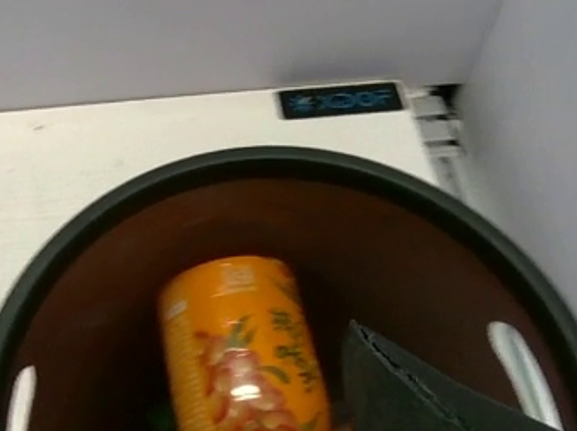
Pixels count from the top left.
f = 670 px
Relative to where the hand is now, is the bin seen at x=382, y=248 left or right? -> Right.
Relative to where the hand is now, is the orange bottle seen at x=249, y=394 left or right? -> Right.
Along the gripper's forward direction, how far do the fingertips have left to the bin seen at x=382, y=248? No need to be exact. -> 9 cm.
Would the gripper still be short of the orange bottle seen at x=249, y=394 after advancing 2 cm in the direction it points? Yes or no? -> Yes.
